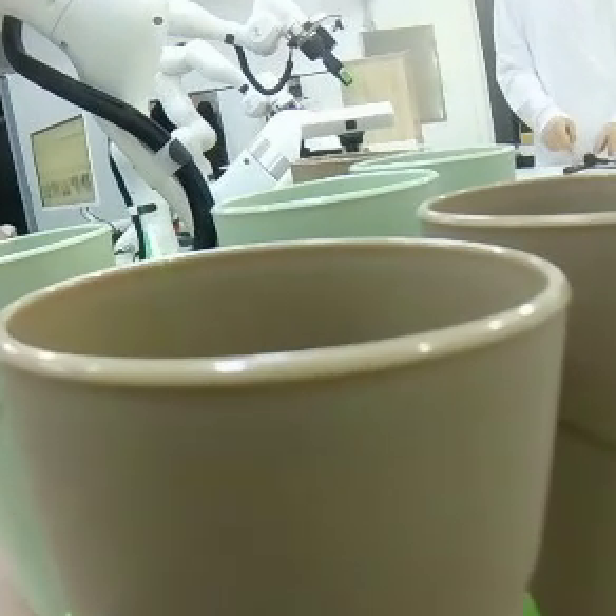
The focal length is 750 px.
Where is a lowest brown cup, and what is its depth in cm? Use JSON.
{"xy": [287, 444], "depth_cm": 6.7}
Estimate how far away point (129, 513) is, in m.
0.07
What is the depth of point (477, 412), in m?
0.07
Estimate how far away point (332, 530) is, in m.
0.07
